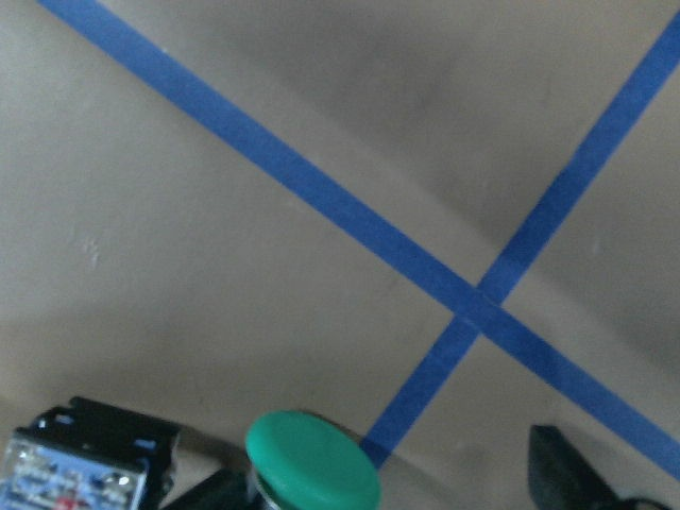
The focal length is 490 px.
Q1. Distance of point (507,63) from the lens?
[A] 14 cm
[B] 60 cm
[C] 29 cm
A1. A

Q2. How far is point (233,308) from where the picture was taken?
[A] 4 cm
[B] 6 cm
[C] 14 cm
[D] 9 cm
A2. C

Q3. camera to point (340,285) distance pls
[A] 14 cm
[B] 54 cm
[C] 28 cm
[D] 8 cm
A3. A

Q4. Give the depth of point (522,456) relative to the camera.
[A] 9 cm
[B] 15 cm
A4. B

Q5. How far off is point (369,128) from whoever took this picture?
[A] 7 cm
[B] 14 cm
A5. B

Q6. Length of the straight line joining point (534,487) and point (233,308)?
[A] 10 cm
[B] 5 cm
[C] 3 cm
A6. A

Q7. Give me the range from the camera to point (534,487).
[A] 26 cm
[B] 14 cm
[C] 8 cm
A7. B

